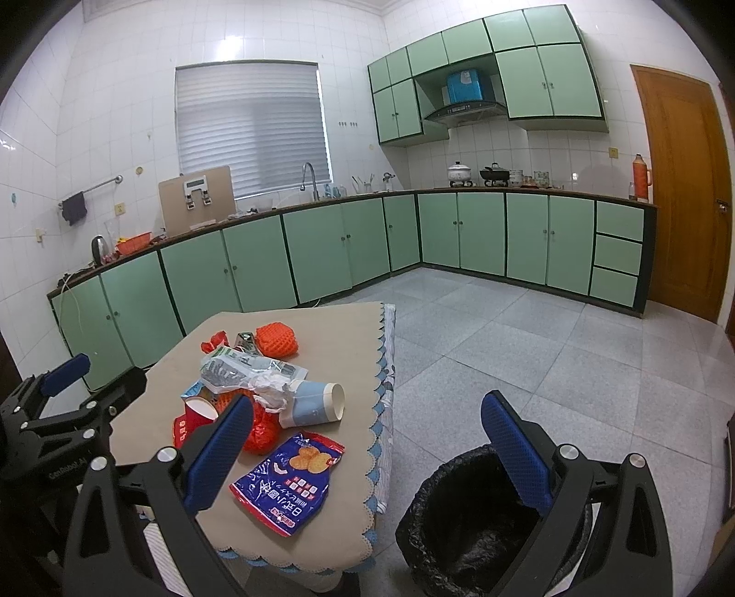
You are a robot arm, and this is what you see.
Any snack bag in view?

yes

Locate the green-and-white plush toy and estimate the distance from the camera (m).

The camera can't see the green-and-white plush toy from here.

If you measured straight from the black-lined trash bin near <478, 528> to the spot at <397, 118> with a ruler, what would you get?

3.14 m

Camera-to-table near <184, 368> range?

0.52 m

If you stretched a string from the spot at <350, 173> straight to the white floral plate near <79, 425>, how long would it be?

There isn't a white floral plate in this view.

